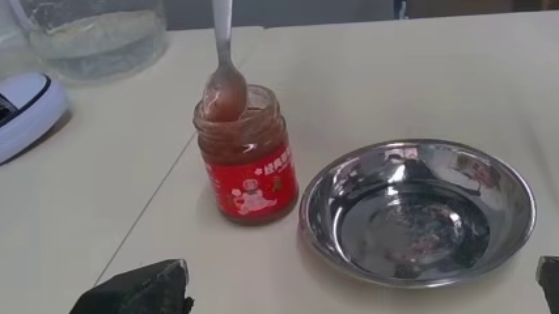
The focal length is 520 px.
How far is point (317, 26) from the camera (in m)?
0.616
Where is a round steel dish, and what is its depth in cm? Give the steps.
Position in the image: (409, 212)
Endpoints: (300, 213), (534, 213)
Apparent span = 534 - 300 = 234 px
Physical span: about 13.9 cm
Depth = focal length * physical span / apparent span = 520 * 13.9 / 234 = 30.9 cm
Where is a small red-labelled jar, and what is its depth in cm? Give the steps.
Position in the image: (246, 153)
Endpoints: (207, 170), (288, 144)
Apparent span = sqrt((288 - 207)^2 + (170 - 144)^2) = 85 px
Physical span: about 5.4 cm
Depth = focal length * physical span / apparent span = 520 * 5.4 / 85 = 33.0 cm
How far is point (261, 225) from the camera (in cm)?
35.5
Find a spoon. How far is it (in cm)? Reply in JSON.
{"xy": [225, 89], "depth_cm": 30.3}
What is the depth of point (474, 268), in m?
0.270
